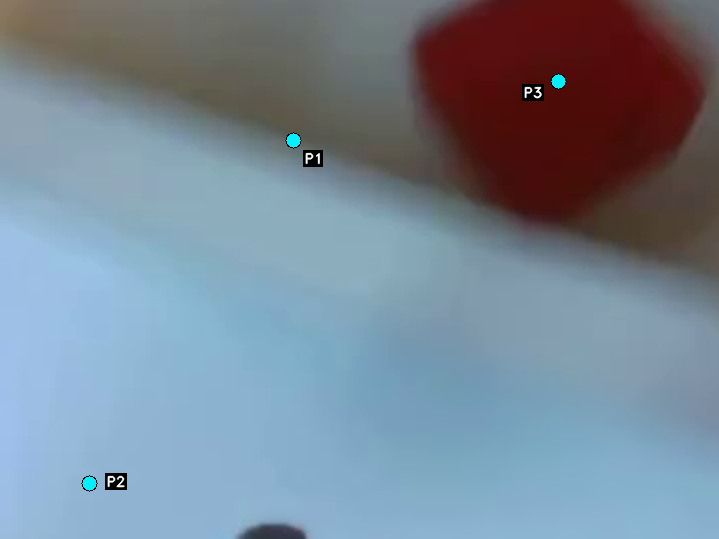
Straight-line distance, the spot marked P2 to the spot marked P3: 15.6 cm.
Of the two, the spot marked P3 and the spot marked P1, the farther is the spot marked P1.
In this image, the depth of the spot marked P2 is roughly 31.8 cm.
